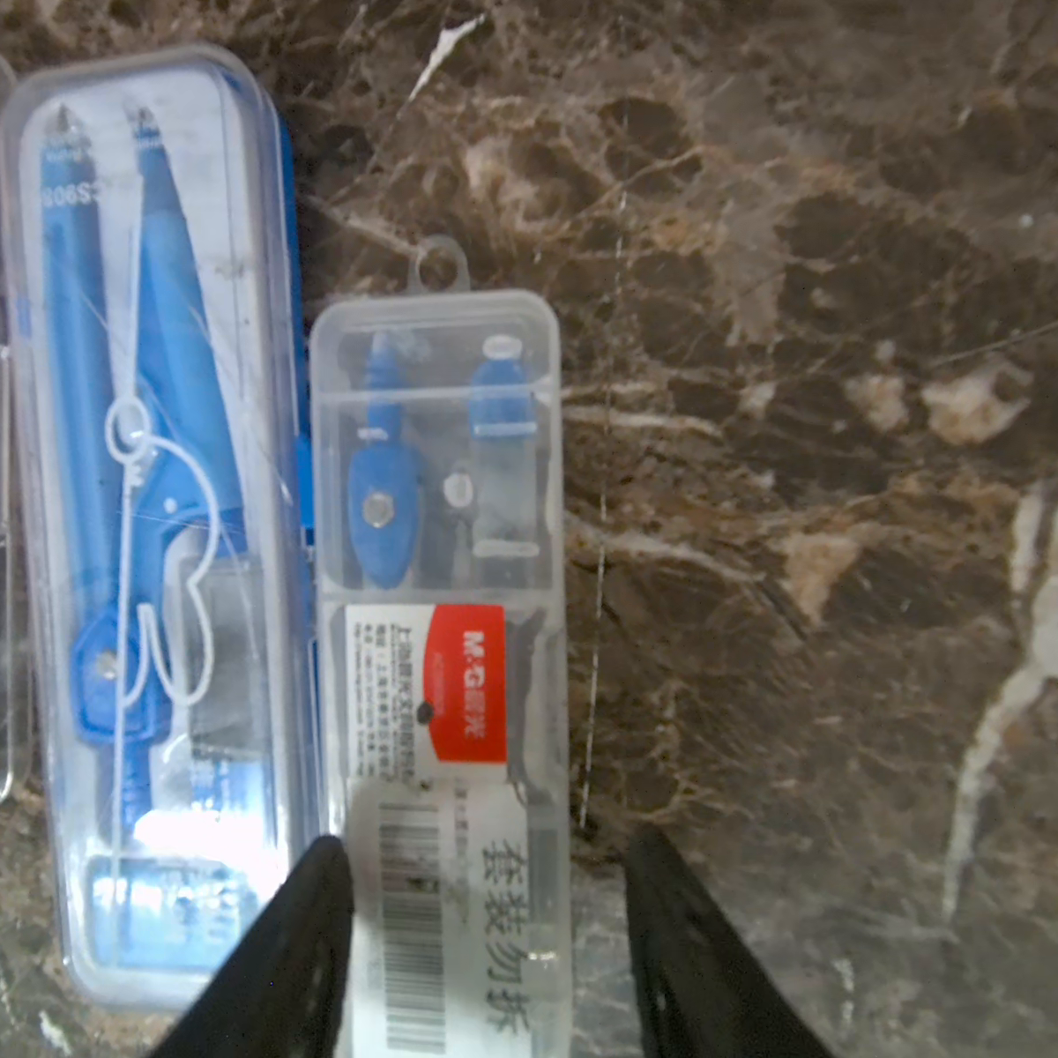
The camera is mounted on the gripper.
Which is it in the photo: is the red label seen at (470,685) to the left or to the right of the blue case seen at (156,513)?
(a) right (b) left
a
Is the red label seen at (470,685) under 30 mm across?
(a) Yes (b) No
a
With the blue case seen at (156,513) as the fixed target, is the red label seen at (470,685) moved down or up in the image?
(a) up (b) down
a
